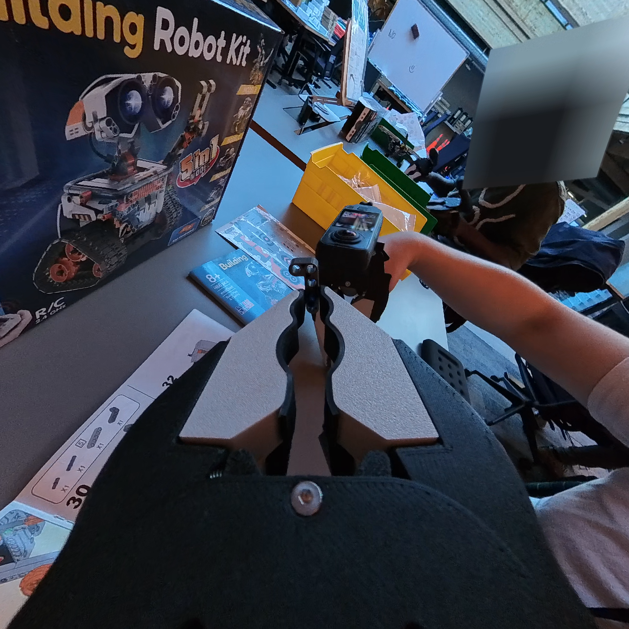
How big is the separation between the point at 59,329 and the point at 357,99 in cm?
140.9

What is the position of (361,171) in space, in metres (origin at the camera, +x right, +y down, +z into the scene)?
(0.112, -0.340, 0.627)

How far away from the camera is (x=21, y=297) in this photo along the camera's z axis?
0.17 m

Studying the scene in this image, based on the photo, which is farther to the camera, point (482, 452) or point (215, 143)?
point (215, 143)

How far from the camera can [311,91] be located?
13.021 feet

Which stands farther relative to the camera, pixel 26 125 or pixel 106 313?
pixel 106 313

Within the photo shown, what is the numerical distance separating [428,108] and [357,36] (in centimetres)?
274.9

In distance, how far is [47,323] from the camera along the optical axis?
0.694 feet

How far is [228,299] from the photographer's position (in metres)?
0.31

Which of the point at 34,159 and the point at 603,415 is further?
the point at 603,415

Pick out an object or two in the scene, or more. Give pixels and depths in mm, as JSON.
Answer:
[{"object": "small black bracket", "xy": [307, 272], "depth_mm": 136}, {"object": "grey table", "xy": [102, 339], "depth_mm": 226}]

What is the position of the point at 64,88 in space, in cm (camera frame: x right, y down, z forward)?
(-11.4, -10.3, 12.0)

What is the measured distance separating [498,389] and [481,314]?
190.1 cm

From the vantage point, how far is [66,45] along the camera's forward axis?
111 millimetres

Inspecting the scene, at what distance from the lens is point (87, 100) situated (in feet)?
0.43

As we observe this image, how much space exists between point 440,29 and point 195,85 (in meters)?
3.94

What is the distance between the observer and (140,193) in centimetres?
20.6

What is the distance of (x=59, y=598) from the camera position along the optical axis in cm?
4.2
